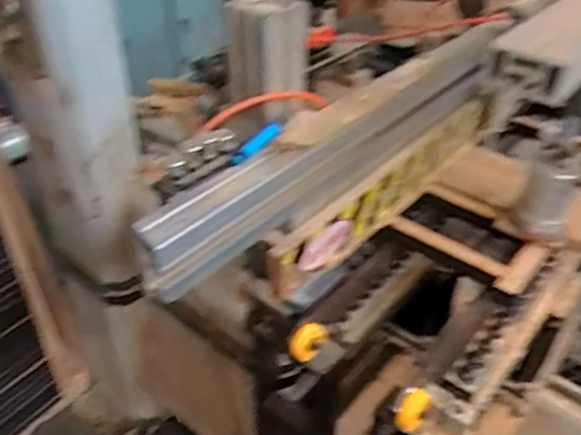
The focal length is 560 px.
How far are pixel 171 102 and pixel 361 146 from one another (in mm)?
883

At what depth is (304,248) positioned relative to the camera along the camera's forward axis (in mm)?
705

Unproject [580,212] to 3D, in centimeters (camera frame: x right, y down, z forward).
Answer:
(45.6, -0.8, 88.6)

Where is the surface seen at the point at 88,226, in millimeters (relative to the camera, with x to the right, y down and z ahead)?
(-474, 20, 1320)

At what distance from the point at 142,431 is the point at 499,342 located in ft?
4.495

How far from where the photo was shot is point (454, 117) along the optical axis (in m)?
0.981

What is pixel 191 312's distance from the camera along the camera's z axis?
145.7cm

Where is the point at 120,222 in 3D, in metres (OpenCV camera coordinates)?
(-0.380, 0.010, 1.253)

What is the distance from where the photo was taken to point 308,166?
2.067ft

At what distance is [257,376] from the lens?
1.179 meters

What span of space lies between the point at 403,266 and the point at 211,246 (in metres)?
0.549

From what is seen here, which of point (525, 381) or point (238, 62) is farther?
point (525, 381)

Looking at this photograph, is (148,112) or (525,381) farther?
(148,112)

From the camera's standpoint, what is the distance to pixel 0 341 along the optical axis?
2.885ft

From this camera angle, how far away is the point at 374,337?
1297 mm

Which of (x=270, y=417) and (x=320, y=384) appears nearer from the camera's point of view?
(x=270, y=417)

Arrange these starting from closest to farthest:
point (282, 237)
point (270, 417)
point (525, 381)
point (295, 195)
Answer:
1. point (295, 195)
2. point (282, 237)
3. point (270, 417)
4. point (525, 381)

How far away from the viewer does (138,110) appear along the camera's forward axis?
55.23 inches

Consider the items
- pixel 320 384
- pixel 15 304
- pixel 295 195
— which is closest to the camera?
pixel 295 195

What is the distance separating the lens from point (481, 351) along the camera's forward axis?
0.831m

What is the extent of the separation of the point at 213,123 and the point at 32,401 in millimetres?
688

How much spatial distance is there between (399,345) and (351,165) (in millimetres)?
696

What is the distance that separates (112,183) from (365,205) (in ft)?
2.105
